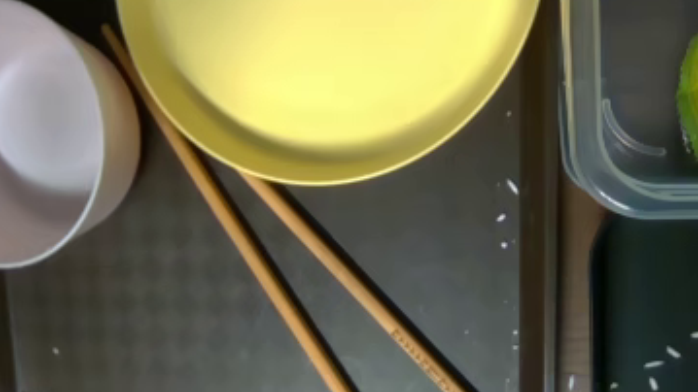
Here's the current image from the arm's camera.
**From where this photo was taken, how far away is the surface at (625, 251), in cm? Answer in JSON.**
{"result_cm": 25.7}

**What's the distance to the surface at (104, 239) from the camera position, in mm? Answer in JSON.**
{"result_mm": 325}

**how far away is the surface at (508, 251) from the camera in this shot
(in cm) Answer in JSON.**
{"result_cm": 26.9}

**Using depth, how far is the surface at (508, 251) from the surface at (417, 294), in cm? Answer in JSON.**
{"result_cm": 4.5}

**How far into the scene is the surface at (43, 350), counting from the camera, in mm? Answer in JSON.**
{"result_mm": 342}

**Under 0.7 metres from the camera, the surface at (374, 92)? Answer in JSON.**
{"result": true}

